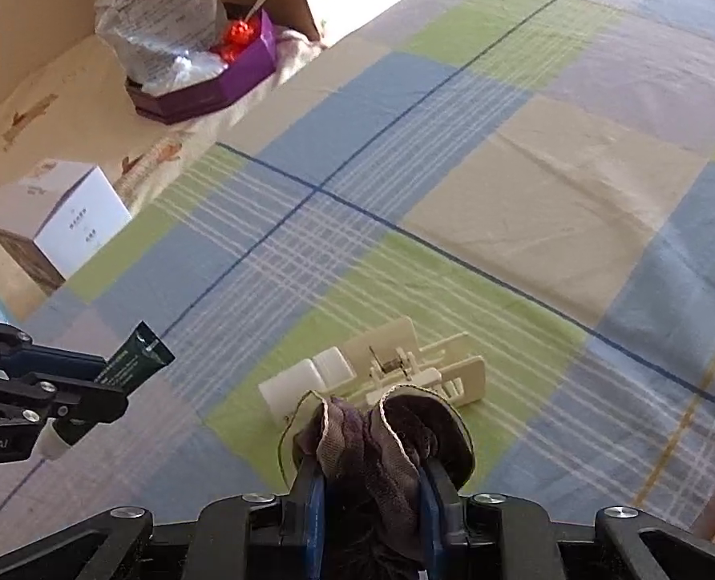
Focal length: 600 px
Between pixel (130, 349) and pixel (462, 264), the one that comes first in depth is pixel (130, 349).
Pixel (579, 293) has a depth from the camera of 32.5cm.
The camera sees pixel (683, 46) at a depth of 44.6cm.
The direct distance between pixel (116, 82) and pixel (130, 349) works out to 116.4cm.
